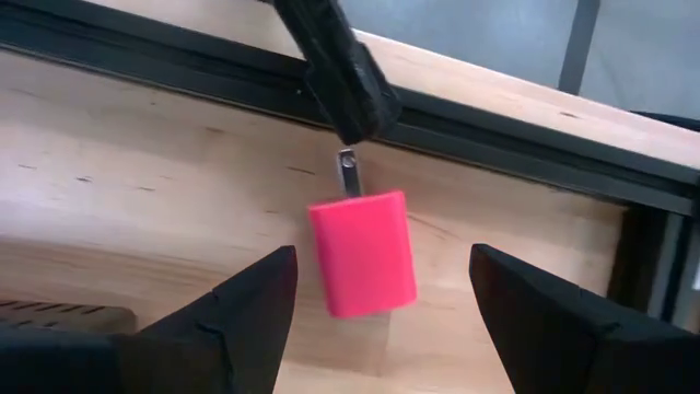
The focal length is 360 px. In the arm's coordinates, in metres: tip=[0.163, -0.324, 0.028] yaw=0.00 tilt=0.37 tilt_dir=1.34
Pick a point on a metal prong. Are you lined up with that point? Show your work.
Metal prong: at (349, 175)
Going straight down, the gripper lands at: (384, 251)
Offset right in the picture ≈ -0.011 m
Offset up in the picture ≈ 0.027 m
Picture right, in the arm's axes = (cos(yaw), sin(yaw)) = (cos(0.00), sin(0.00)) = (1.000, 0.000)
Picture up, in the arm's axes = (-sin(yaw), cos(yaw)) = (0.000, 1.000)
Move = offset right * picture right + offset up * picture up = -0.011 * (1.000, 0.000) + 0.027 * (0.000, 1.000) = (-0.011, 0.027) m
Target = tip + move = (0.163, -0.324) + (-0.011, 0.027) = (0.152, -0.297) m
Length of the move = sqrt((-0.011)^2 + 0.027^2) = 0.029 m
Lined up (within 0.02 m)? 0.029 >= 0.02, so no
